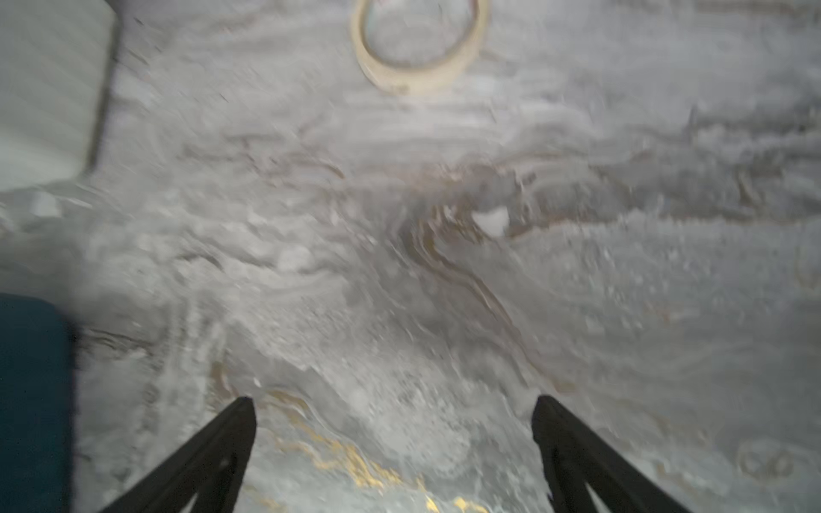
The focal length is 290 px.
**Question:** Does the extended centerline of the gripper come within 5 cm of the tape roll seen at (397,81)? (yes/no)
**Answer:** No.

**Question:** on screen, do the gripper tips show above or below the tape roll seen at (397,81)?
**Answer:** Below.

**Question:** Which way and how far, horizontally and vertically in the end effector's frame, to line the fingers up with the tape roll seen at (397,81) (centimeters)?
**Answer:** Left 0.2 cm and up 9.8 cm.

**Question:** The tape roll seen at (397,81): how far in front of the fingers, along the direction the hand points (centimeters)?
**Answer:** Approximately 18.8 cm.

